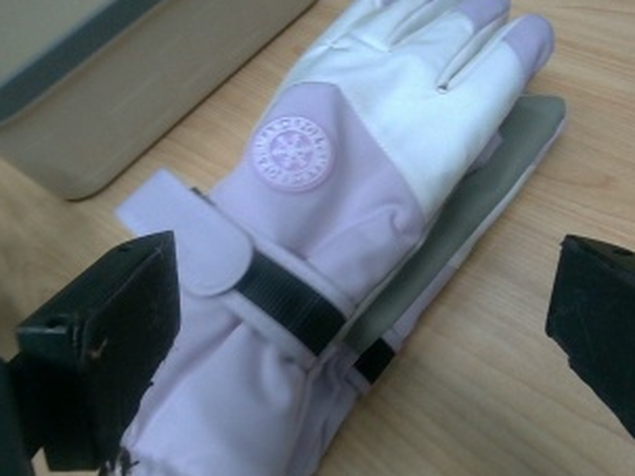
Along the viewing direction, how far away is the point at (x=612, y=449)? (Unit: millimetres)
159 mm or so.
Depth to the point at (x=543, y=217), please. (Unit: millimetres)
Looks like 209 mm.
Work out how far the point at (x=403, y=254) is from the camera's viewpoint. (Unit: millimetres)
161 mm, roughly.
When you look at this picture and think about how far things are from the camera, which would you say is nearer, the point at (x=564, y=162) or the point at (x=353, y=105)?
The point at (x=353, y=105) is closest.
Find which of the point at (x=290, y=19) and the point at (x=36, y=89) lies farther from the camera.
I'd go with the point at (x=290, y=19).
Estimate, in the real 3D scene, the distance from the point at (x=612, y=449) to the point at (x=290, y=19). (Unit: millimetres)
Roughly 312 mm.
